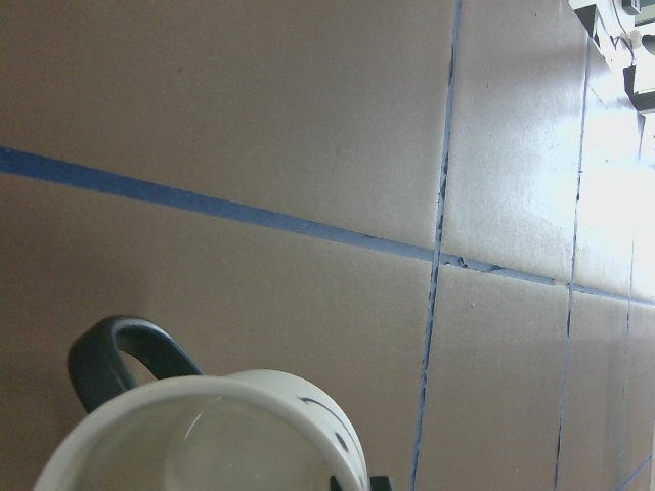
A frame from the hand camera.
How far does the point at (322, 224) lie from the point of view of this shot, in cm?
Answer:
32.2 cm
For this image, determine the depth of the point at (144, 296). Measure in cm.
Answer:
23.4 cm
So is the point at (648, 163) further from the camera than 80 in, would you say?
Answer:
No
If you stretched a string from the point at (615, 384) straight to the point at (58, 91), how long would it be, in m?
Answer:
1.035 m
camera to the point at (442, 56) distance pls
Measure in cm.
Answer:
42.5 cm
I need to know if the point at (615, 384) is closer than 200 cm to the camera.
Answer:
Yes
